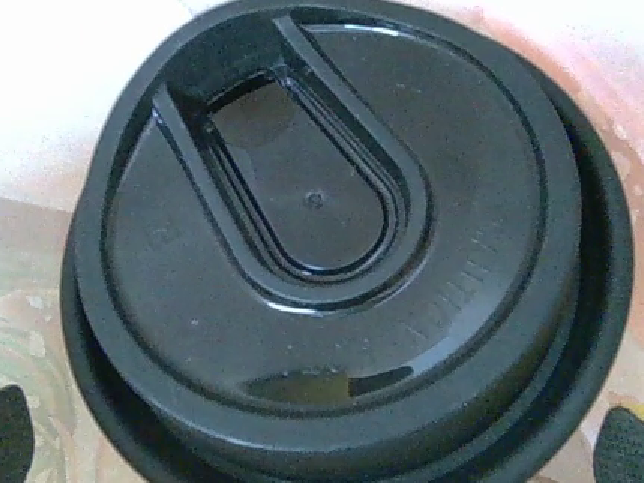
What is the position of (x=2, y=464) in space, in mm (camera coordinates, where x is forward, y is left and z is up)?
(89, 48, -34)

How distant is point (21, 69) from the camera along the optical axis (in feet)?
0.860

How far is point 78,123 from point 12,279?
0.074 m

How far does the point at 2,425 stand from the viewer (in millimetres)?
89

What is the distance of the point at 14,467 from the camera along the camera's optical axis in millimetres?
92

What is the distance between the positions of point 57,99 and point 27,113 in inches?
0.58

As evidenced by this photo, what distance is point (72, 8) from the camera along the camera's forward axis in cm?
26.9

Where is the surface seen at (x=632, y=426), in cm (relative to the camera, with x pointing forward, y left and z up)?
(8.6, -4.4, -2.6)

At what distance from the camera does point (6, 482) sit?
9.0 cm

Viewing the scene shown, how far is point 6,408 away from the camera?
0.089m

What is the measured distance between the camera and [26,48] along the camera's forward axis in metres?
0.264

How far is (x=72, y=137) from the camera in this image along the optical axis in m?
0.256

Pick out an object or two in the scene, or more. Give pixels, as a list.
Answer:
- black lid (344,261)
